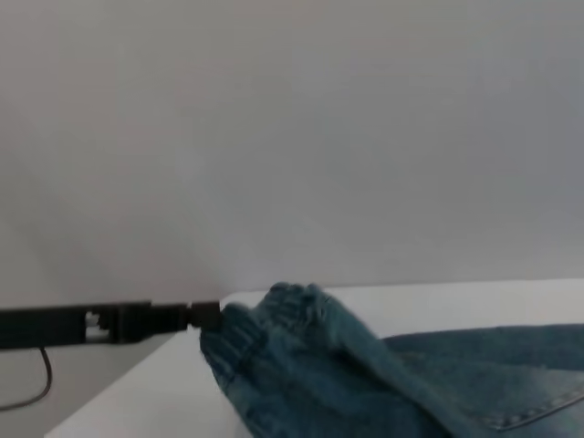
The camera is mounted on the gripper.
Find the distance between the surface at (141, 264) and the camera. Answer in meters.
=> Around 0.896 m.
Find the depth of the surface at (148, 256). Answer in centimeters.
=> Maybe 87.1 cm.
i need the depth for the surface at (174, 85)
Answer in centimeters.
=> It's about 58.6 cm away.
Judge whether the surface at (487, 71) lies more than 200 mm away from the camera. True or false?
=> true
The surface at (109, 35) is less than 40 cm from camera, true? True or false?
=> false
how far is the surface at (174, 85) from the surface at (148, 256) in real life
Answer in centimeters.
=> It comes to 36.4 cm.
